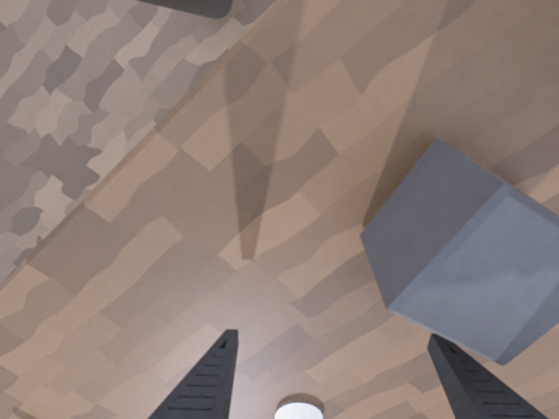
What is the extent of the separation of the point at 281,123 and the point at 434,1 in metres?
0.045

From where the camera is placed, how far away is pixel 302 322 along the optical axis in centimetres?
12.5

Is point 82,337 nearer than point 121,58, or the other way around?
point 82,337

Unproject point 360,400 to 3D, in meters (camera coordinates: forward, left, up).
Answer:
(0.143, -0.033, -0.079)

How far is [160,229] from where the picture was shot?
0.109 metres

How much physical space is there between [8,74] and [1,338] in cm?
111.6

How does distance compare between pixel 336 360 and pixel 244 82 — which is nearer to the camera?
pixel 244 82

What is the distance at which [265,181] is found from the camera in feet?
0.331

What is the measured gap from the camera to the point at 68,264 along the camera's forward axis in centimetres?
11.6

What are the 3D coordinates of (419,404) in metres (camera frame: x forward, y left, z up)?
(0.144, -0.058, -0.081)

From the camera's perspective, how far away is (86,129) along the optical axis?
3.323ft

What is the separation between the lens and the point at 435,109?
0.091 meters

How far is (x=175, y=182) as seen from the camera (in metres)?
0.102

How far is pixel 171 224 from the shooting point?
0.355 ft

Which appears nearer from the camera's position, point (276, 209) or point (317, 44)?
point (317, 44)
